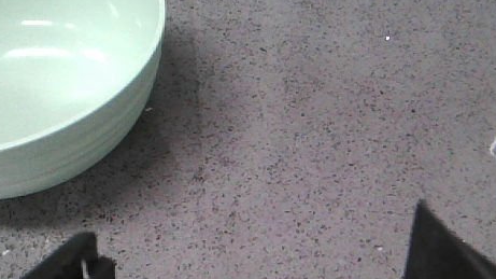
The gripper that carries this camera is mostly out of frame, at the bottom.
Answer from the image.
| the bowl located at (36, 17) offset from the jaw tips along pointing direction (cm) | 28 |
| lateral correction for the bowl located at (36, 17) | left |
